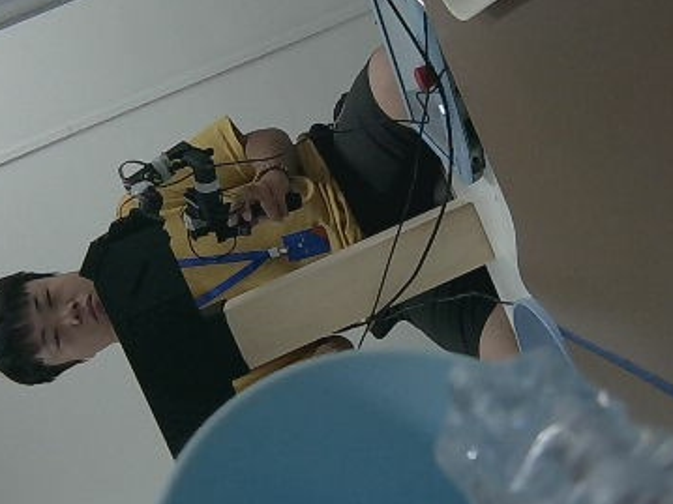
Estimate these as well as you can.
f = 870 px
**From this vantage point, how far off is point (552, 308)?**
65.7 cm

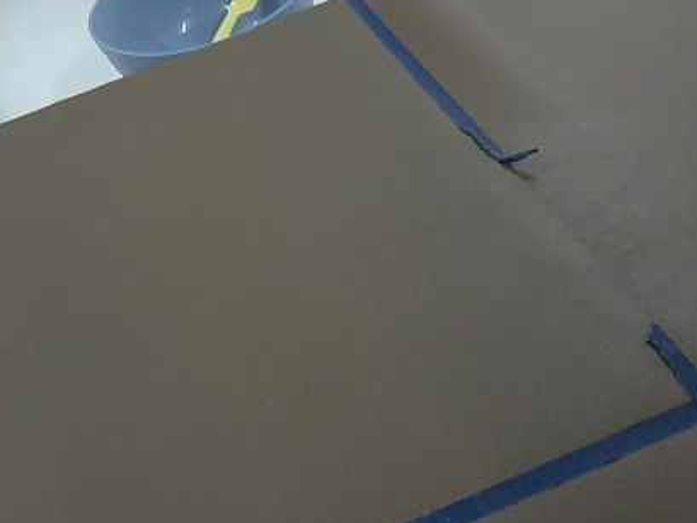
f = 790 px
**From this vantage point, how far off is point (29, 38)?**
85.9 cm

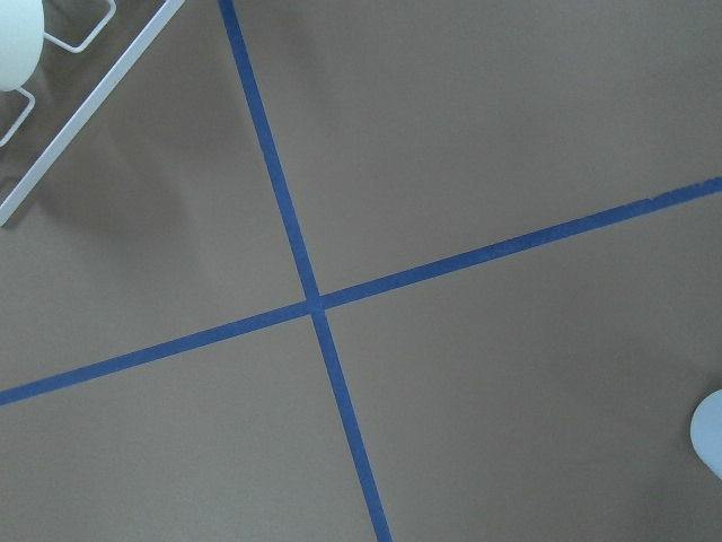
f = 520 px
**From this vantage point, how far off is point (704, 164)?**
34.3 cm

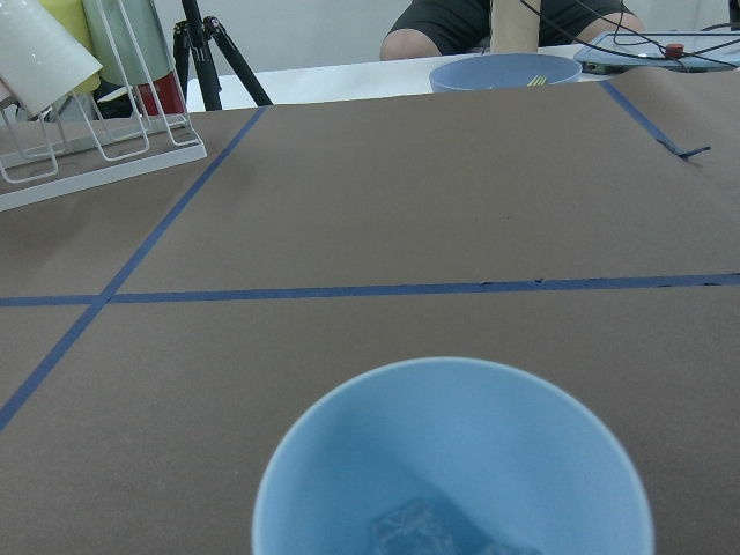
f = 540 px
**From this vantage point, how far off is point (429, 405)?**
14.2 cm

